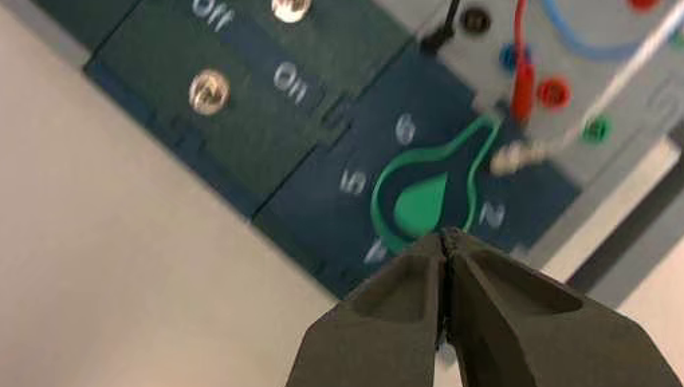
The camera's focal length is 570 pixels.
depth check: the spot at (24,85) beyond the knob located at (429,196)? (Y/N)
Y.
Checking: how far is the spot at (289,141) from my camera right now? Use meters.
0.251 m.
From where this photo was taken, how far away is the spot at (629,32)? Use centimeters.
22.5 cm.
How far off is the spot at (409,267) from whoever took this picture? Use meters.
0.110 m.
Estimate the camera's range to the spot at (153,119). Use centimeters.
25.8 cm.
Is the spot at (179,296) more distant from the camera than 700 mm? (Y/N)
N.
